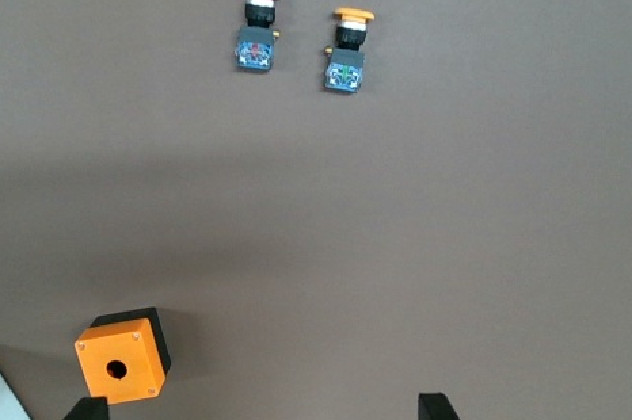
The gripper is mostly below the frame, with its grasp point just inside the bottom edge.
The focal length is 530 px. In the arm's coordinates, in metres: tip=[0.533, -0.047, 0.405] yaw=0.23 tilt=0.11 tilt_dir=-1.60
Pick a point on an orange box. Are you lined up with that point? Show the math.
Orange box: at (122, 352)
Spot straight below the gripper: (295, 185)
Error right in the picture ≈ -0.178 m
Error up in the picture ≈ -0.164 m
Picture right, in the arm's axes = (cos(yaw), sin(yaw)) = (cos(0.23), sin(0.23)) = (0.974, 0.228)
Picture up, in the arm's axes = (-sin(yaw), cos(yaw)) = (-0.228, 0.974)
Move = error right × picture right + error up × picture up = -0.178 × (0.974, 0.228) + (-0.164) × (-0.228, 0.974) = (-0.136, -0.200) m
New position = tip + move = (0.533, -0.047) + (-0.136, -0.200) = (0.397, -0.247) m
Distance to move = √((-0.136)² + (-0.200)²) = 0.242 m
Lined up (within 0.02 m)? 0.242 ≥ 0.02, so no
